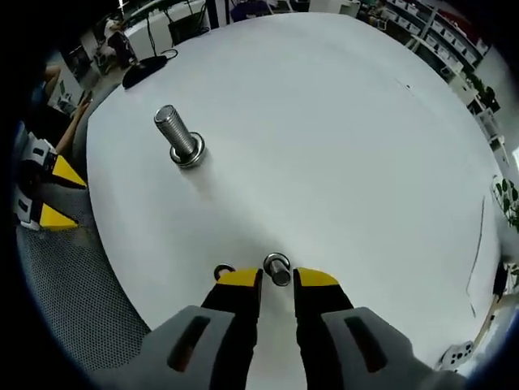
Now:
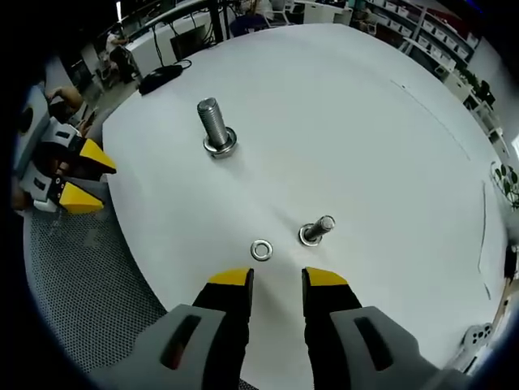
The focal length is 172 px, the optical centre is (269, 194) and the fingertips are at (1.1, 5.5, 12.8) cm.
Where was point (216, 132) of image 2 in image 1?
[181, 142]
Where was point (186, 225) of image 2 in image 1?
[156, 241]
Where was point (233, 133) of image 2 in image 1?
[201, 139]
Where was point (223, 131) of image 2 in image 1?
[188, 139]
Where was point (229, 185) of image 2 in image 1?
[196, 198]
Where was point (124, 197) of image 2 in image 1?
[103, 206]
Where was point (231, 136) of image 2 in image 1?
[198, 143]
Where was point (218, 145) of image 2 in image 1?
[185, 155]
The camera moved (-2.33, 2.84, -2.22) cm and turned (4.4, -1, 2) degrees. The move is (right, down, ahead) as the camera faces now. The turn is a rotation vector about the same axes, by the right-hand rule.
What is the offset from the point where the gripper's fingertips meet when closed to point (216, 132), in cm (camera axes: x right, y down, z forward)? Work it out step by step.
Match in image 1: (181, 142)
Lens distortion: too large to triangulate
Depth by eye ≈ 15.3 cm
Right of the camera ≈ -5.1 cm
Down from the camera ≈ -5.9 cm
From the fingertips = (right, down, depth) - fingertips = (-5.1, -5.9, 15.3) - (1.1, 5.5, 12.8) = (-6.2, -11.4, 2.5) cm
Would the fingertips close on that exact spot? no
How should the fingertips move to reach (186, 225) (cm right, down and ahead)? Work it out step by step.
Match in image 1: (156, 241)
Lens distortion: too large to triangulate
Depth by eye ≈ 15.5 cm
Right of the camera ≈ -8.3 cm
Down from the camera ≈ 3.1 cm
From the fingertips = (right, down, depth) - fingertips = (-8.3, 3.1, 15.5) - (1.1, 5.5, 12.8) = (-9.4, -2.4, 2.7) cm
Would the fingertips close on that exact spot? no
